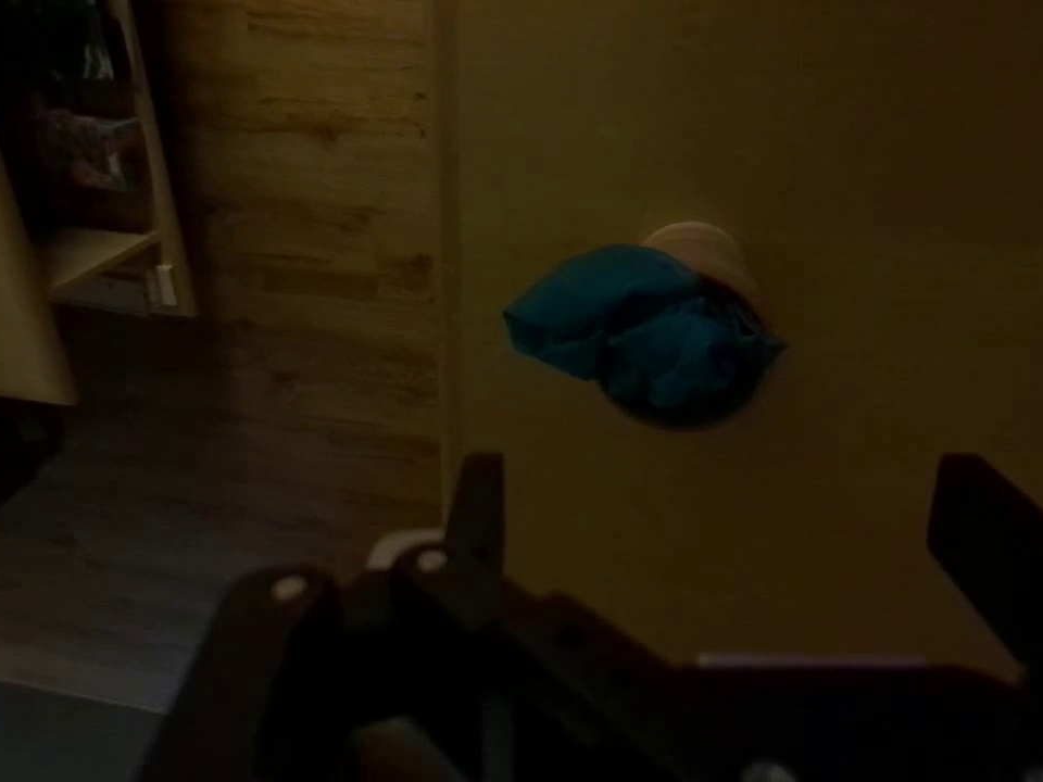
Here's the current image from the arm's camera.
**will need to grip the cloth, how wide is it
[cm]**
9.0 centimeters

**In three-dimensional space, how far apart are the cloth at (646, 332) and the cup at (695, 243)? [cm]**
10.2 centimeters

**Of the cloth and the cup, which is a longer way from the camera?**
the cup

